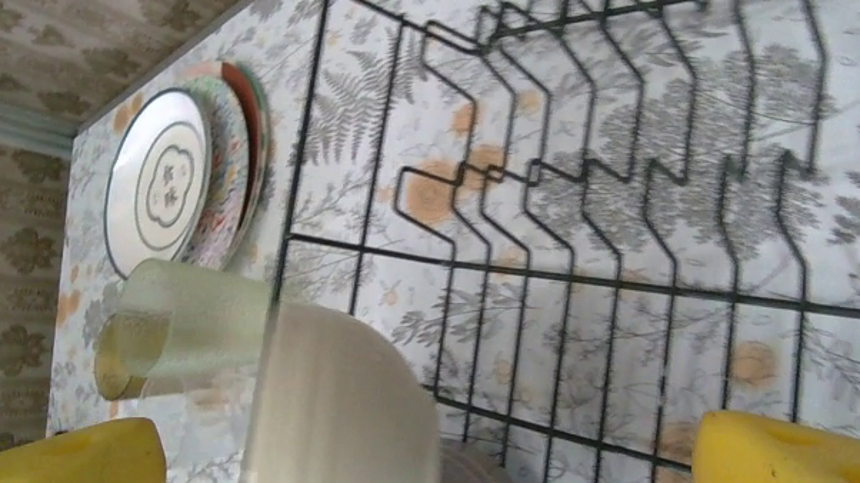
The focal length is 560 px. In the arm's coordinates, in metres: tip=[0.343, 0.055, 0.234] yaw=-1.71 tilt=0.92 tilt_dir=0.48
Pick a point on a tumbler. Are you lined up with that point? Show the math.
Tumbler: pixel (175, 322)
Going straight down, the gripper lands at: (708, 398)
Offset right in the picture ≈ -0.278 m
Offset up in the picture ≈ 0.048 m
Picture right, in the arm's axes = (cos(yaw), sin(yaw)) = (cos(-1.71), sin(-1.71)) = (-0.139, -0.990)
Picture up, in the arm's axes = (-sin(yaw), cos(yaw)) = (0.990, -0.139)
Move = offset right × picture right + offset up × picture up = -0.278 × (-0.139, -0.990) + 0.048 × (0.990, -0.139) = (0.086, 0.269) m
Target = tip + move = (0.343, 0.055) + (0.086, 0.269) = (0.429, 0.324) m
Length of the move = √(0.086² + 0.269²) = 0.282 m
Lined up (within 0.02 m)? 0.282 ≥ 0.02, so no
